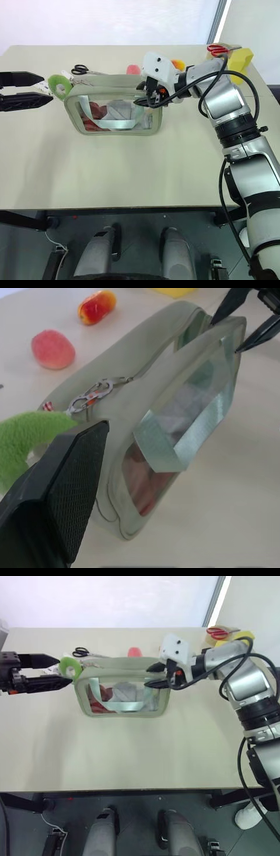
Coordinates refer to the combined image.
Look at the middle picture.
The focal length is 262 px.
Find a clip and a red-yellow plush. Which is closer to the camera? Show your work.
Clip: pixel (90, 395), depth: about 19.6 cm
Red-yellow plush: pixel (97, 306), depth: about 52.0 cm
Comparison: 19.6 < 52.0
Closer to the camera: clip
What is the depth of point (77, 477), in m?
0.073
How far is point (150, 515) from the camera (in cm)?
27.4
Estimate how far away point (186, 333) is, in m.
0.279
